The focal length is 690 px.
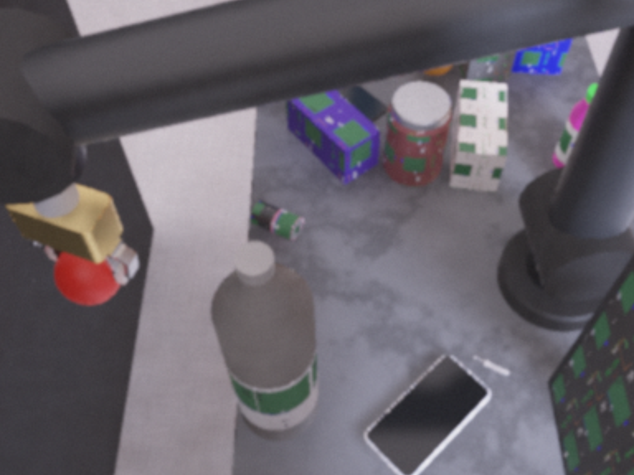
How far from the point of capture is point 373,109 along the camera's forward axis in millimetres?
1016

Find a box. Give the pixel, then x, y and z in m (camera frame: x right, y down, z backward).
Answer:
[335,134], at (0.025, -0.137, -0.907)

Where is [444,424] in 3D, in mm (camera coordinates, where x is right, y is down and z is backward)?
(140, 204, -758)

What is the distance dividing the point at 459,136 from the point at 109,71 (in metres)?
0.524

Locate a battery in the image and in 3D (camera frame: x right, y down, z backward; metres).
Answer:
(276, 220), at (-0.052, -0.023, -0.882)

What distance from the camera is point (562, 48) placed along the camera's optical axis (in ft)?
3.337

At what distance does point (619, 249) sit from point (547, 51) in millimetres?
443

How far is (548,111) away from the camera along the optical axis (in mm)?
1019

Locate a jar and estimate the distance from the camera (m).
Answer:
[416,134], 0.852 m

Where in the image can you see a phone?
[426, 416]

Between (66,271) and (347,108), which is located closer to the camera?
(66,271)

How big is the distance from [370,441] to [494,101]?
0.477 meters

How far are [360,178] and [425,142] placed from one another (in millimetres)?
126

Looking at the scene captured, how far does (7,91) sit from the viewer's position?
0.488m

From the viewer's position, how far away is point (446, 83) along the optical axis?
3.460ft

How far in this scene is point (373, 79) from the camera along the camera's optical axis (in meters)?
0.499

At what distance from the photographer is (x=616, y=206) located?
655mm

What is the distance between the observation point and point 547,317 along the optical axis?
2.624 feet

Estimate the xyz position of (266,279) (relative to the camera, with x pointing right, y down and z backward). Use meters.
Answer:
(-0.038, 0.032, -0.527)
